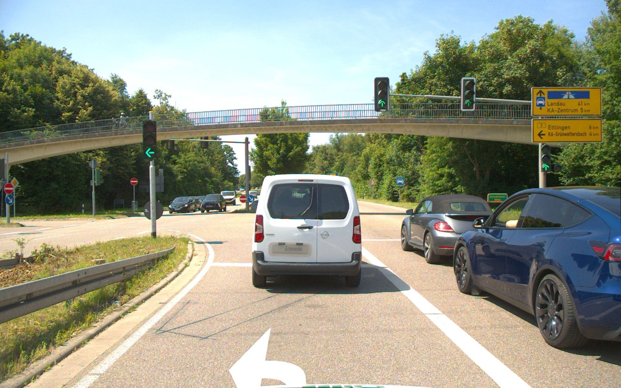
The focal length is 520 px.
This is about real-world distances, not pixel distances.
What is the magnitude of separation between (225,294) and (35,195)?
50.0 metres

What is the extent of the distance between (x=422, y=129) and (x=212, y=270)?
90.3ft

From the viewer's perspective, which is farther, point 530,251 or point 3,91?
point 3,91

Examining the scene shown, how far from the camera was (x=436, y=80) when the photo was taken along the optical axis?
38768 mm

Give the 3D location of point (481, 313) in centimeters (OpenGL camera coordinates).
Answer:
(212, -150, -670)

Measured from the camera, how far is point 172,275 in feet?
30.4

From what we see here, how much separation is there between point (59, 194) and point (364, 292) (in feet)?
161

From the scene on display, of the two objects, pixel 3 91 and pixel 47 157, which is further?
pixel 3 91

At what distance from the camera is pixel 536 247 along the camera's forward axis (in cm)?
589

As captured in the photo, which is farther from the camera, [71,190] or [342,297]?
[71,190]

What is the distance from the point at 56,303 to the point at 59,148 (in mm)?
42036

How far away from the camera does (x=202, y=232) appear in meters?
20.4

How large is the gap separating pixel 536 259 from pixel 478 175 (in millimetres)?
37212

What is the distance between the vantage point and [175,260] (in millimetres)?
10781

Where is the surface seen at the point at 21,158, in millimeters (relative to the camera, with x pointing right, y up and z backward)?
(-24894, 2626, -44219)

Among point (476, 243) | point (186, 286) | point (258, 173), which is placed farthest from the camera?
point (258, 173)

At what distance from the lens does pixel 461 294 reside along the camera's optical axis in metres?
7.99

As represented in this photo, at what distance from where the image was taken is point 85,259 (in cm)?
1082

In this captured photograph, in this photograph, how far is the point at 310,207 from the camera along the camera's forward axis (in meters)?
7.94

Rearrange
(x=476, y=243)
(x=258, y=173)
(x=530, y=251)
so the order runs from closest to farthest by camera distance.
(x=530, y=251) → (x=476, y=243) → (x=258, y=173)

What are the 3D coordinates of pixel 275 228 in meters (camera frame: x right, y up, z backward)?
(-0.61, -0.54, -7.94)

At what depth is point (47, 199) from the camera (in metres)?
49.9

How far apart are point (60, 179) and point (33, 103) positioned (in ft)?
36.2
